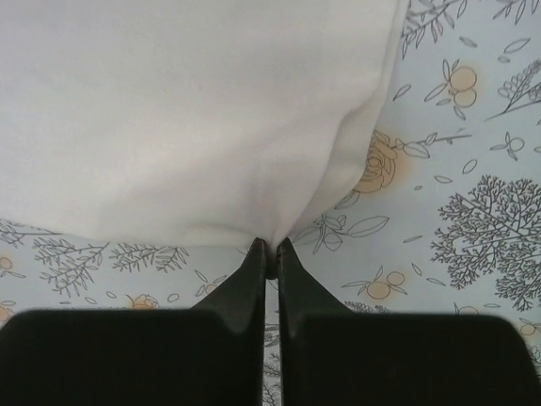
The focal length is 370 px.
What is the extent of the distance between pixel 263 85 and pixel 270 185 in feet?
0.145

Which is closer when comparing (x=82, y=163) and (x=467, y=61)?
(x=467, y=61)

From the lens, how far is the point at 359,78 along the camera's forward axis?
0.496ft

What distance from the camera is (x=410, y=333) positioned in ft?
0.107

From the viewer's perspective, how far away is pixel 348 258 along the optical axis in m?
0.186

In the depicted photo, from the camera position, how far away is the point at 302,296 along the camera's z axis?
0.087 metres

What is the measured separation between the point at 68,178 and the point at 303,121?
0.125m

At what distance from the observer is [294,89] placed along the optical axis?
15.7 cm

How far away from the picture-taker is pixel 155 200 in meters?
0.186

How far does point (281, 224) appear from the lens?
17.0 cm

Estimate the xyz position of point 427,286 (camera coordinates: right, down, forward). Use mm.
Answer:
(79, 42, 184)

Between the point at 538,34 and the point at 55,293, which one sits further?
the point at 55,293

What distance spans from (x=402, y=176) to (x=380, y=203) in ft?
0.053

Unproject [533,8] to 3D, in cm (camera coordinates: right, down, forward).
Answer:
(9.9, -7.3, 13.5)

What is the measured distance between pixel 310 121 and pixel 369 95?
0.027 meters

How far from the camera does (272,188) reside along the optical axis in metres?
0.172

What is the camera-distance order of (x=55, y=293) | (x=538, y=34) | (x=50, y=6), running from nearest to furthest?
(x=538, y=34), (x=50, y=6), (x=55, y=293)

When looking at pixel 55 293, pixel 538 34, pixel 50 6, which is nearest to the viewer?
pixel 538 34

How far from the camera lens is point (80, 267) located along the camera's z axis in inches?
8.56

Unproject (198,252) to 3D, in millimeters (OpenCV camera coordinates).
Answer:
(-39, 27, 200)

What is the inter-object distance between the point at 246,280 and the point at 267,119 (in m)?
0.086

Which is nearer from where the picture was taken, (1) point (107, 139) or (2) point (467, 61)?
(2) point (467, 61)
